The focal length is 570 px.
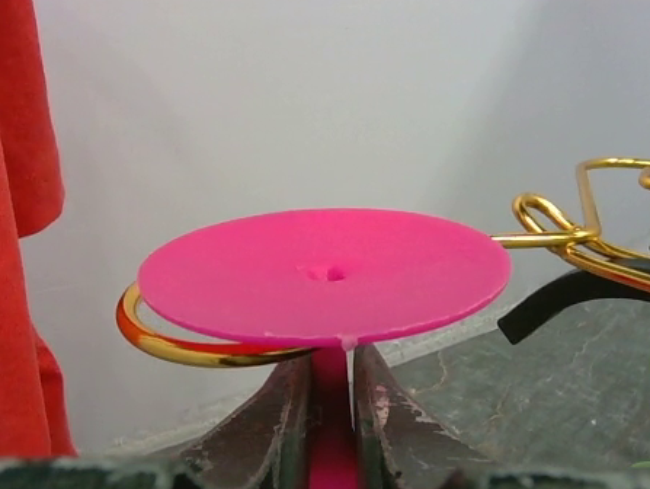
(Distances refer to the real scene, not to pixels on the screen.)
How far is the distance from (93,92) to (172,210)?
0.093m

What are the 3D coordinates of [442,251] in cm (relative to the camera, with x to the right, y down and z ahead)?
(2.5, 0.1, 12.0)

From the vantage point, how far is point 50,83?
1.176 ft

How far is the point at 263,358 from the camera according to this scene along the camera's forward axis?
9.5 cm

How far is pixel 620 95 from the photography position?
628 mm

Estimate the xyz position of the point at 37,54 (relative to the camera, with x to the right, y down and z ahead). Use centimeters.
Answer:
(-9.7, -6.4, 19.8)

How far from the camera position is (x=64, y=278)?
0.399 m

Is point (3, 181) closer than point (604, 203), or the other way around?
point (3, 181)

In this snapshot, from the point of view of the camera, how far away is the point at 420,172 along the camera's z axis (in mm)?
514

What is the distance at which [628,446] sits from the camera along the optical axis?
0.453 m

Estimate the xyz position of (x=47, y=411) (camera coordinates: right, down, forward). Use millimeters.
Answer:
(-96, 57, 194)

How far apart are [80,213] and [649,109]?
2.073 feet

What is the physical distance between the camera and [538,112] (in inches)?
22.26

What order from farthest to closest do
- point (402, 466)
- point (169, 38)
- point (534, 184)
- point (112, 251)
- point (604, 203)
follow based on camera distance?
1. point (604, 203)
2. point (534, 184)
3. point (112, 251)
4. point (169, 38)
5. point (402, 466)

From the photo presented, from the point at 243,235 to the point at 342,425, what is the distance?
0.047 meters

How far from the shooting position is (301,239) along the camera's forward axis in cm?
12.7

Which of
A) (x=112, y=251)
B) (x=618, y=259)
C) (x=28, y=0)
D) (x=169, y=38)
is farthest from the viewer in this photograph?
(x=112, y=251)

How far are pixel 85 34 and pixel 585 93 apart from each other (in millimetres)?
483

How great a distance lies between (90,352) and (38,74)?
27.6cm

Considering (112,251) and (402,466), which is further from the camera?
(112,251)

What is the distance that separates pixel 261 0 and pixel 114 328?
10.15 inches

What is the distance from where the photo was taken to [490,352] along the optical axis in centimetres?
58.5

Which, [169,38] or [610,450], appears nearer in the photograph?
[169,38]
